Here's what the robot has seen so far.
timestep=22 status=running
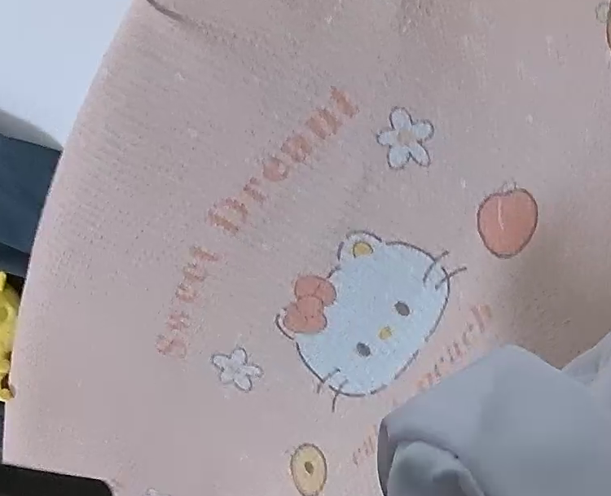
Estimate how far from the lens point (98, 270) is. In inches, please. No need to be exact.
20in

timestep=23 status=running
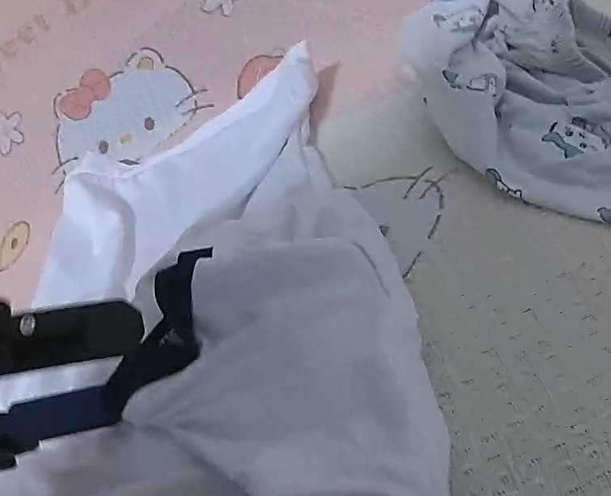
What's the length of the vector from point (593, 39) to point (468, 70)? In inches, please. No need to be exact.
3in

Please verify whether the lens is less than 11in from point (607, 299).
yes

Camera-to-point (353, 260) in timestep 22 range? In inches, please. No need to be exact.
19in

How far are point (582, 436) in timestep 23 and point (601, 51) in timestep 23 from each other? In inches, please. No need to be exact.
9in

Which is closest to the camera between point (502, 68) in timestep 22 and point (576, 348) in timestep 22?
point (576, 348) in timestep 22

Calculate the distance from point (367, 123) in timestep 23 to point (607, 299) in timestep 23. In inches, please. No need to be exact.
8in

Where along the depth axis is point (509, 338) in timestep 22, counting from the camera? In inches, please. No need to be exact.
14in

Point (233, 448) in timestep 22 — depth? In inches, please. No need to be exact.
22in

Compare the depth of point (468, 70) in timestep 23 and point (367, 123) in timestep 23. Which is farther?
point (367, 123) in timestep 23

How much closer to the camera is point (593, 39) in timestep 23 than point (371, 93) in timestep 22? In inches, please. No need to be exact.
7in

